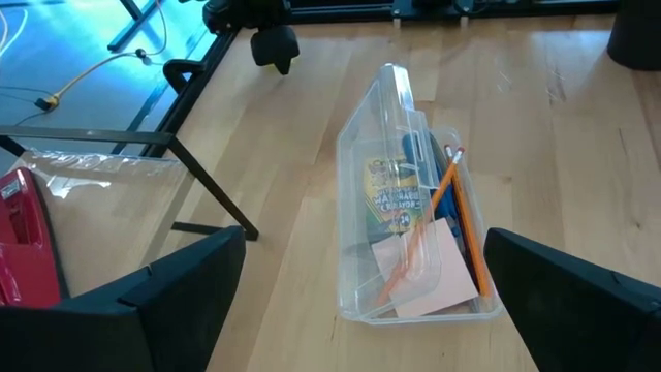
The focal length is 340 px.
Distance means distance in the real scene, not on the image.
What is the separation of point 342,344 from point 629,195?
0.33m

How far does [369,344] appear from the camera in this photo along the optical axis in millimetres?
311

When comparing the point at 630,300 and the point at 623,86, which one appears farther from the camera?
the point at 623,86

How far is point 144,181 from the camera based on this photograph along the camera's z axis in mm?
275

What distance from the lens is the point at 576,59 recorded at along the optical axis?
45.8 cm

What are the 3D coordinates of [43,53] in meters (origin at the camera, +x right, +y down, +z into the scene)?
(-1.618, -0.759, 1.850)

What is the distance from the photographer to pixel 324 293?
34.5 cm

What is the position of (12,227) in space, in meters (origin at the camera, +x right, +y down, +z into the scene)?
(-0.235, 0.028, 0.243)

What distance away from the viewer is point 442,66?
19.60 inches

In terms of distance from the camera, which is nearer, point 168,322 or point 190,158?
point 168,322

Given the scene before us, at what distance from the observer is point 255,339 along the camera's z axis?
0.33m

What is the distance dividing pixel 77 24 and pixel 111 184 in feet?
7.74

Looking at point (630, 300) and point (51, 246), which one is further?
point (51, 246)

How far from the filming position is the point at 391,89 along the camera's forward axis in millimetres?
276

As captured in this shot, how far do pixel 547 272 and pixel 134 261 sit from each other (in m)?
0.25

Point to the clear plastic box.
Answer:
[408, 208]

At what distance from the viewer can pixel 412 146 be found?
0.24m

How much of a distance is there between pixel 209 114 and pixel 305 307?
353mm
